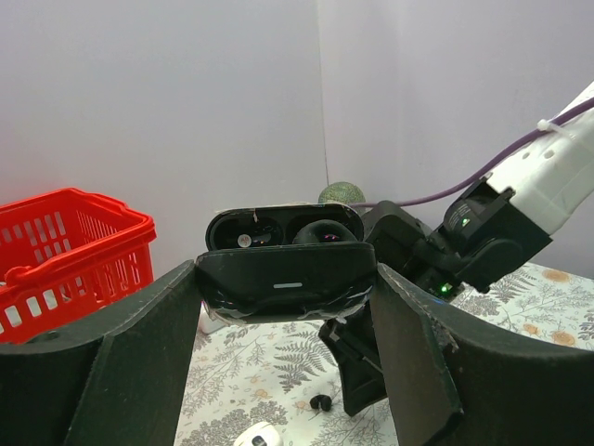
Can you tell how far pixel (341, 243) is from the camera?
Estimated at 0.129 m.
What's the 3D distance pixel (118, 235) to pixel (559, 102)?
About 0.719 m.
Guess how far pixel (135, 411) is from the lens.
Roughly 0.087 m from the viewpoint.
